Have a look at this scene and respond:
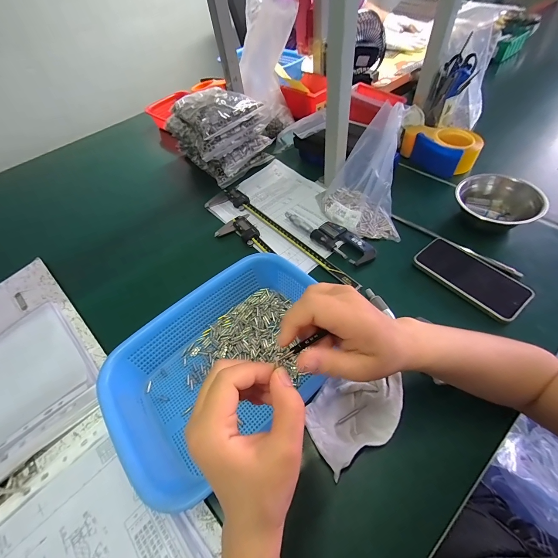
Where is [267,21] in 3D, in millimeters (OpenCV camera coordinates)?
(-25, -548, 593)

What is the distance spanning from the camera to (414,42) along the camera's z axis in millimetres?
987

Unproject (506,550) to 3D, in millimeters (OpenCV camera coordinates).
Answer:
(261, 311, 319)

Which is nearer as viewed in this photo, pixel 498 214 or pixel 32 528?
pixel 32 528

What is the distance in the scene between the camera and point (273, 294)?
45.3 cm

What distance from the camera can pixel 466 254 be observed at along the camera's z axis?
1.475 feet

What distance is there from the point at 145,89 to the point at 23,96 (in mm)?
680

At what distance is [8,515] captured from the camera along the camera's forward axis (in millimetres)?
309

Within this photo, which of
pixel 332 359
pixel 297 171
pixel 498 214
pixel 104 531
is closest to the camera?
pixel 332 359

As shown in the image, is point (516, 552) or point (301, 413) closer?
point (301, 413)

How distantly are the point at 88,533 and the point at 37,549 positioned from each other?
53mm

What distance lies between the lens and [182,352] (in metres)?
0.42

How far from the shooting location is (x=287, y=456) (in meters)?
0.17

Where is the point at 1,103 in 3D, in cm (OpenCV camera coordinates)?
(-153.6, -97.0, 154.5)

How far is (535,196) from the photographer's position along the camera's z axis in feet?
1.48

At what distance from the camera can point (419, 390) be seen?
33.9 centimetres

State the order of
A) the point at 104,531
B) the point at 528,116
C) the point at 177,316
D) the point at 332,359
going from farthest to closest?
the point at 528,116 > the point at 177,316 > the point at 104,531 > the point at 332,359

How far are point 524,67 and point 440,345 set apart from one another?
125.6 cm

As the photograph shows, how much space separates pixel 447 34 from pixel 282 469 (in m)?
0.73

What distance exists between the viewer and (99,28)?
64.27 inches

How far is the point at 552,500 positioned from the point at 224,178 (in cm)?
87.1

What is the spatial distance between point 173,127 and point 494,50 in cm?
95.8
